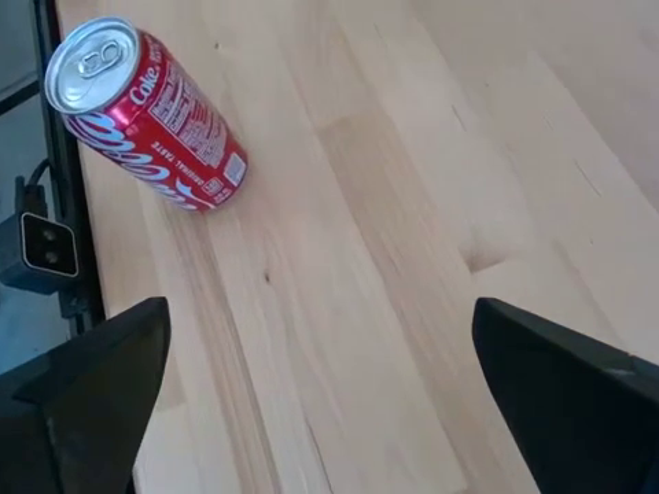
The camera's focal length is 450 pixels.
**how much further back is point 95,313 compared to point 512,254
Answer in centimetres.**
About 5.6 centimeters.

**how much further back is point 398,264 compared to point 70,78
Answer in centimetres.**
About 6.0 centimeters.

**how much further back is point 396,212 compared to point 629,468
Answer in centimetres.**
About 20.3 centimeters.

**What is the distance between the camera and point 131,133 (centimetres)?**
About 21.2 centimeters.

